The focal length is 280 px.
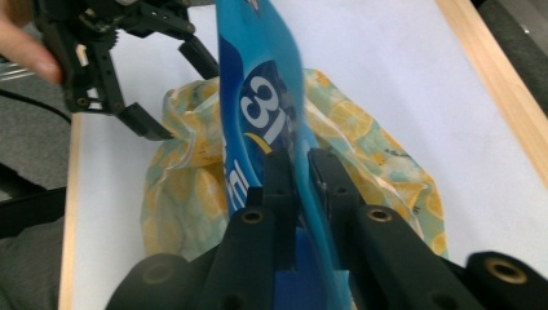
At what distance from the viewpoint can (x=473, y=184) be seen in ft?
1.01

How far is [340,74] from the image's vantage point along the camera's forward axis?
366mm

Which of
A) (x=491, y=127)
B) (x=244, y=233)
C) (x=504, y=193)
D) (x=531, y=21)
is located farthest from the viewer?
(x=531, y=21)

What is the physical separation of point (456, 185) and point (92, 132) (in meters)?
0.43

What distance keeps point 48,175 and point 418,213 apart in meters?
1.25

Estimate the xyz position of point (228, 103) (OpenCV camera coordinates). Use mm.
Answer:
(-21, -23, 128)

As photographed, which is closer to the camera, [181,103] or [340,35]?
[181,103]

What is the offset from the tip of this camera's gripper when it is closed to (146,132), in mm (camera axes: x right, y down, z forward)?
(-105, -23, 101)

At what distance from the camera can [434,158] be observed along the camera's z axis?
1.052 ft

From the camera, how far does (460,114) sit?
1.120ft

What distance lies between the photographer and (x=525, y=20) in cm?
126.1

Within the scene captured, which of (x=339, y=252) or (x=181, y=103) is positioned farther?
(x=181, y=103)

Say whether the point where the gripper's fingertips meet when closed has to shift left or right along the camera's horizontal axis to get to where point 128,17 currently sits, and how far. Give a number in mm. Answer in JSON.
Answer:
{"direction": "left", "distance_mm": 110}

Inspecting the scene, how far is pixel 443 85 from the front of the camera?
357 millimetres

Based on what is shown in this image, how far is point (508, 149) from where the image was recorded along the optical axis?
324 mm

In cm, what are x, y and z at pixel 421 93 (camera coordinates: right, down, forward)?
(18.7, -7.7, 35.3)

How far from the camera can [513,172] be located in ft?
1.03

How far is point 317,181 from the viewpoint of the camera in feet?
0.28

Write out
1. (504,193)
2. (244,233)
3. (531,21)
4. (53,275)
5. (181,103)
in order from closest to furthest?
(244,233) → (181,103) → (504,193) → (53,275) → (531,21)

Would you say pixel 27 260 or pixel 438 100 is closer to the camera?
pixel 438 100

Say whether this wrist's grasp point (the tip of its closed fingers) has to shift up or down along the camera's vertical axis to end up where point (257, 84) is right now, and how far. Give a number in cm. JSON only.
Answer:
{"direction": "up", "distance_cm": 3.5}

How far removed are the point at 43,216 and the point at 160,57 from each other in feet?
1.21

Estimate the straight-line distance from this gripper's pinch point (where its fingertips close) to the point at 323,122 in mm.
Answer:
164

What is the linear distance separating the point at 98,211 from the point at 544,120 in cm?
54.8

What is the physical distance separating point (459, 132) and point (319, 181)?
326mm

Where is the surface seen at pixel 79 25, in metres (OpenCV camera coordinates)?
(-0.125, -0.083, 0.179)
